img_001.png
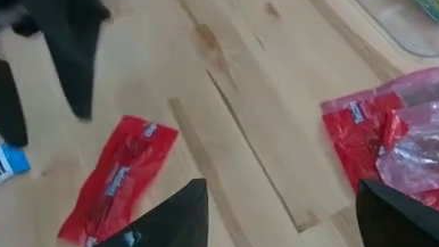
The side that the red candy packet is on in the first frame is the left.
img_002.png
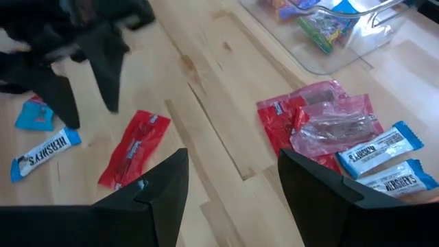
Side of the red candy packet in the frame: left.
